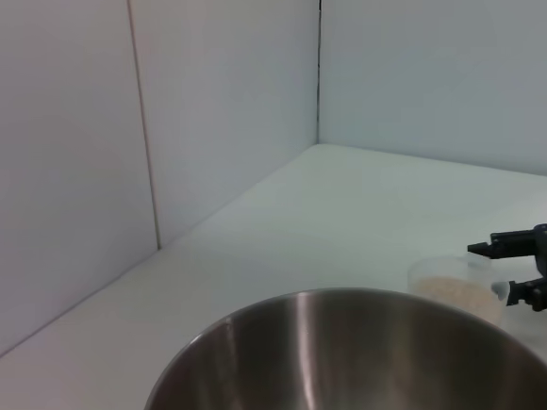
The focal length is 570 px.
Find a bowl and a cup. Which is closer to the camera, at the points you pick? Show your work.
Bowl: pixel (378, 365), depth ≈ 38.6 cm
Cup: pixel (457, 289), depth ≈ 44.0 cm
Depths: 38.6 < 44.0
Answer: bowl
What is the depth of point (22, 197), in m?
0.448
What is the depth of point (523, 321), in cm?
50.0
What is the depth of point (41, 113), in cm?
44.5
